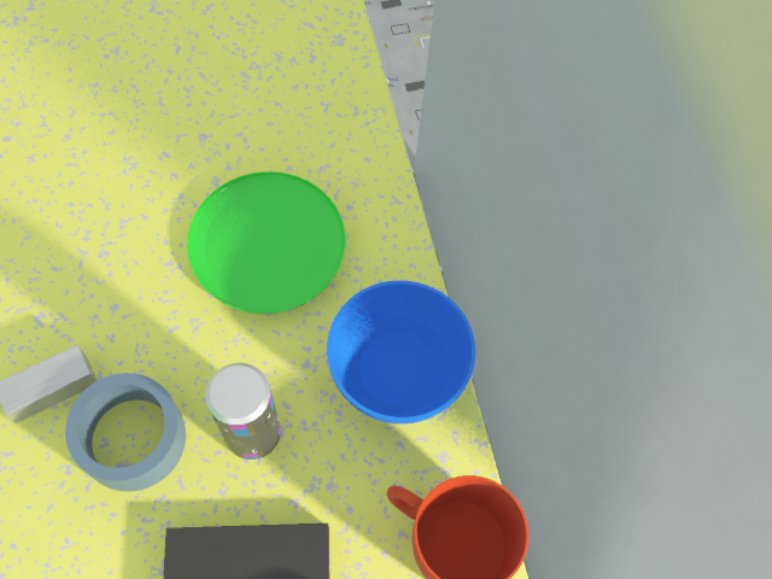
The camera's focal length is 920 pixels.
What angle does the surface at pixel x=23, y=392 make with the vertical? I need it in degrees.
90
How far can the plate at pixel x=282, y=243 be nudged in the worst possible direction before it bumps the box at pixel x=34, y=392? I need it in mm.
129
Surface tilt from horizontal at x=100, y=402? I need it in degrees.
90
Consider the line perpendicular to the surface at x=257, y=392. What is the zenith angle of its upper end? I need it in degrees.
1
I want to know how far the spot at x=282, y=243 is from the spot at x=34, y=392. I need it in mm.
280
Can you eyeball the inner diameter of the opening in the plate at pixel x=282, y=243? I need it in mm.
159
